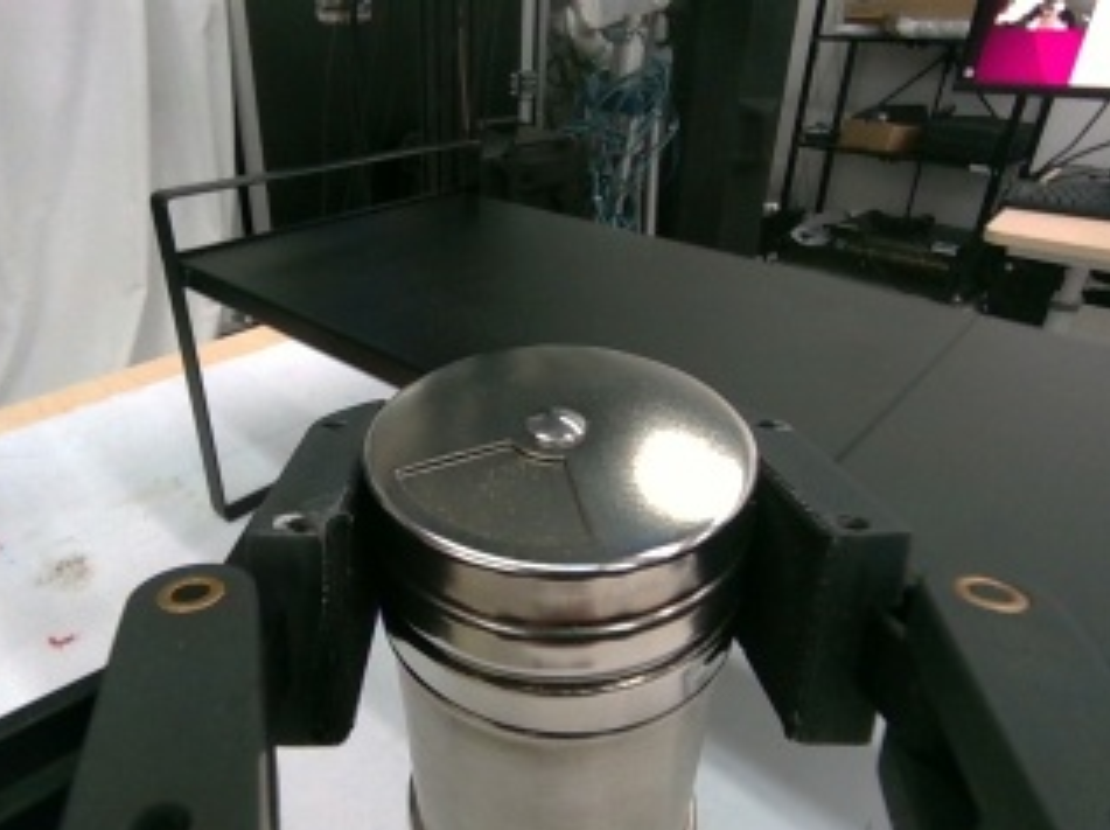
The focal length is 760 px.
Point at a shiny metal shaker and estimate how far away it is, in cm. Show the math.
Position in the image: (562, 460)
Opposite edges: (383, 593), (737, 593)
Size in pixels = 737 - 383 = 354 px
Physical size ≈ 3.6 cm
Distance from the camera = focal length × physical size / size in pixels = 760 × 3.6 / 354 = 7.7 cm
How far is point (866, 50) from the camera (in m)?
2.817
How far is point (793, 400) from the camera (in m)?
0.245
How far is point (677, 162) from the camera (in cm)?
236.2
